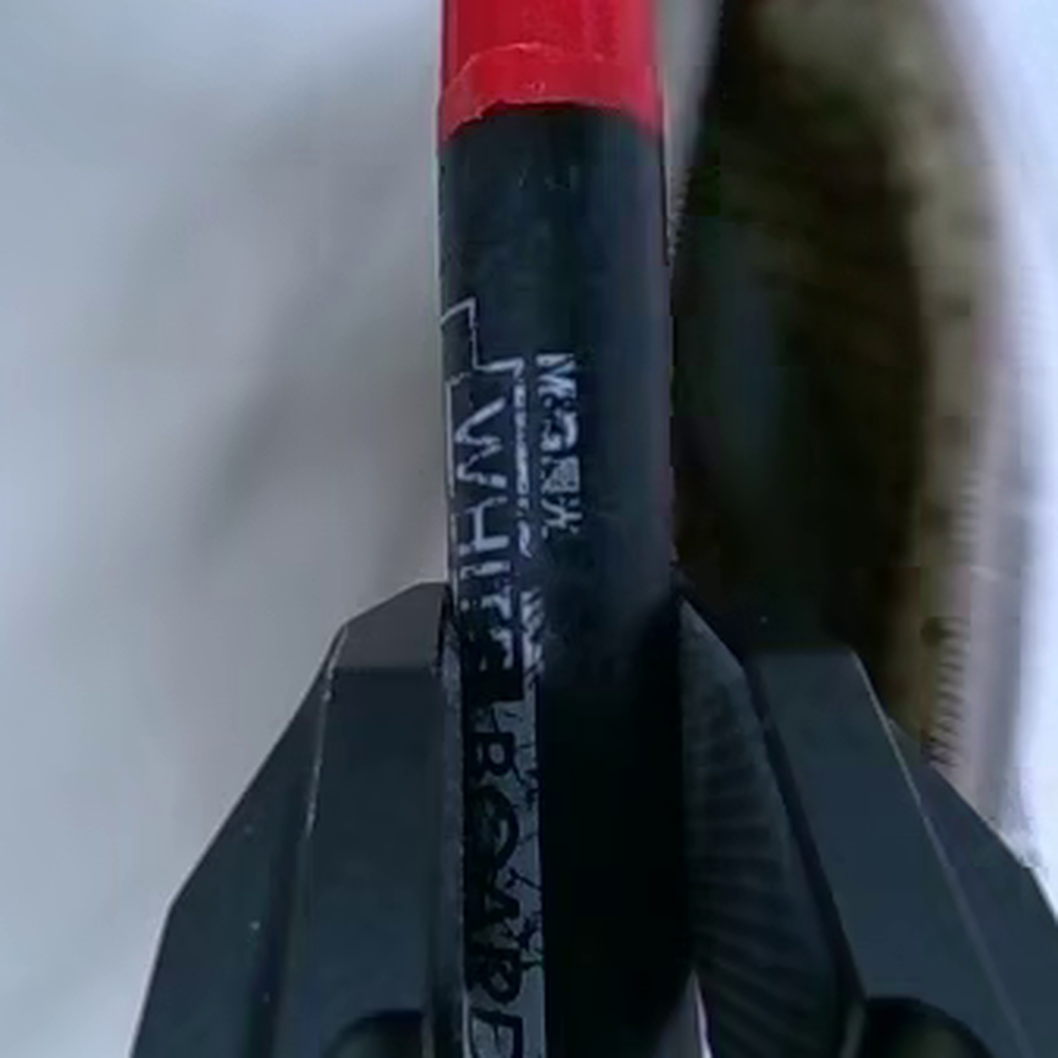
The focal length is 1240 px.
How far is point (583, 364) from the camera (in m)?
0.094
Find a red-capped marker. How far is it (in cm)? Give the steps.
Pixel: (536, 361)
Endpoints: (449, 522), (668, 513)
Apparent size = sqrt((668 - 449)^2 + (522 - 513)^2) = 219 px
True size ≈ 1.7 cm
Depth = focal length * true size / apparent size = 1240 * 1.7 / 219 = 9.6 cm
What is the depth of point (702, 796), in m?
0.085
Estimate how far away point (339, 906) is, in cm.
6.1
